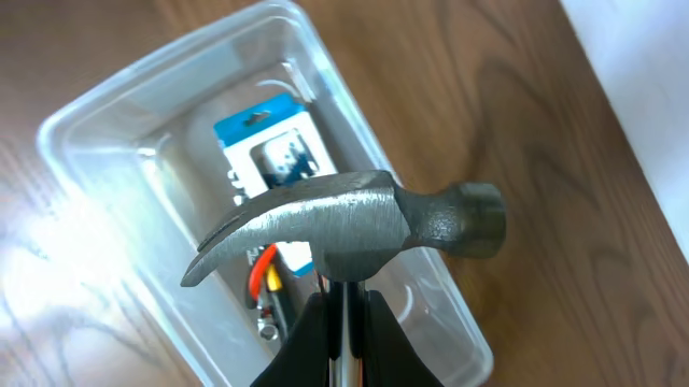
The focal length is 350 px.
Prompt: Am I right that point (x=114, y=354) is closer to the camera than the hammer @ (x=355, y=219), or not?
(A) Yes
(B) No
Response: B

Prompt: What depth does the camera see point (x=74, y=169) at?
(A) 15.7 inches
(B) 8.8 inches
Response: B

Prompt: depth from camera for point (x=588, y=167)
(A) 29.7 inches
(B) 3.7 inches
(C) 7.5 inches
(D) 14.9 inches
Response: D

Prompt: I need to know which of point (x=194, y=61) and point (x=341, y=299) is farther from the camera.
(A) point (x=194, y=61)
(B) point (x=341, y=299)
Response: A

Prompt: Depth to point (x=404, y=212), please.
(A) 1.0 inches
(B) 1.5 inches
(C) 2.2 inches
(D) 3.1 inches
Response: D

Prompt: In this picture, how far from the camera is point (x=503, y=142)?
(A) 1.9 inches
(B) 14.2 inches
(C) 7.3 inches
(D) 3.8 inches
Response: B

